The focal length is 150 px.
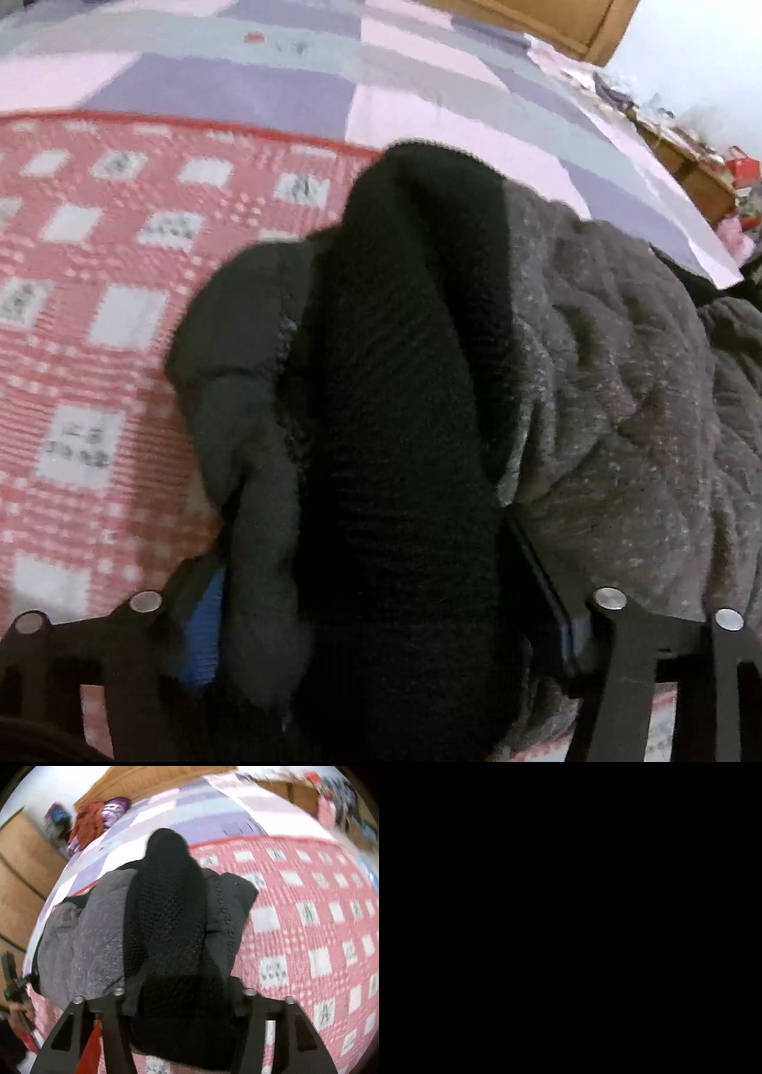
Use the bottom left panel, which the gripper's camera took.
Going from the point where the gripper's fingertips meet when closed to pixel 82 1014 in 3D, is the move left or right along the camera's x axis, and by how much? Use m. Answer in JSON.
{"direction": "left", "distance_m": 0.055}

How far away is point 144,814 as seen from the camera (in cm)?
78.1

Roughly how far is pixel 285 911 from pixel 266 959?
87mm

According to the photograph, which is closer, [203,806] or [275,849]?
[275,849]

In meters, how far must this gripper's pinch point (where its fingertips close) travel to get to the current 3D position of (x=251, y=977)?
0.10

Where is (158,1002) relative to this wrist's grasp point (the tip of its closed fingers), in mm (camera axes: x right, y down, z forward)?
(-16, 6, -57)

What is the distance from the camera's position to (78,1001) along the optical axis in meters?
0.06

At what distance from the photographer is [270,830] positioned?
30.6 centimetres

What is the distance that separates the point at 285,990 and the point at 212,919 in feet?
0.47

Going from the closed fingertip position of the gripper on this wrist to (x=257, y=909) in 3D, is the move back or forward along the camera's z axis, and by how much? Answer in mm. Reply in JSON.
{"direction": "forward", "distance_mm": 82}

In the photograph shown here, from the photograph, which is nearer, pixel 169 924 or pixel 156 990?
pixel 156 990

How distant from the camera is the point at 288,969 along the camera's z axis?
0.16m

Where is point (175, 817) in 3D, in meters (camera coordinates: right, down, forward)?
(-0.045, -0.495, 0.528)

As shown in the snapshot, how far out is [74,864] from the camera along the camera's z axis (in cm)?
90.7

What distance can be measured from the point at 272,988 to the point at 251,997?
121mm

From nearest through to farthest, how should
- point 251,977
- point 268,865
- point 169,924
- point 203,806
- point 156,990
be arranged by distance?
point 156,990, point 169,924, point 251,977, point 268,865, point 203,806

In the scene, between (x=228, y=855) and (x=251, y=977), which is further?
(x=228, y=855)

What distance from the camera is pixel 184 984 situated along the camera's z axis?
7.8cm

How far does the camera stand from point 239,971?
18.0cm

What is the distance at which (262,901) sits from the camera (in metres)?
0.21

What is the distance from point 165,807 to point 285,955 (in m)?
0.99

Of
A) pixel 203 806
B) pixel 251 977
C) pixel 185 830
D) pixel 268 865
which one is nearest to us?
pixel 251 977

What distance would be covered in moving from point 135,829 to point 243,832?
2.013ft

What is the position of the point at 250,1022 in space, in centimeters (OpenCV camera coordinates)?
(3.0, 4.4, 5.1)

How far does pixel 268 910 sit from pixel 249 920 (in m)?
0.04

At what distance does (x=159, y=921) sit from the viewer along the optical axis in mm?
97

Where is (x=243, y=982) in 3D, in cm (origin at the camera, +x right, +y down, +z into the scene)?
(7.7, 7.4, 17.2)
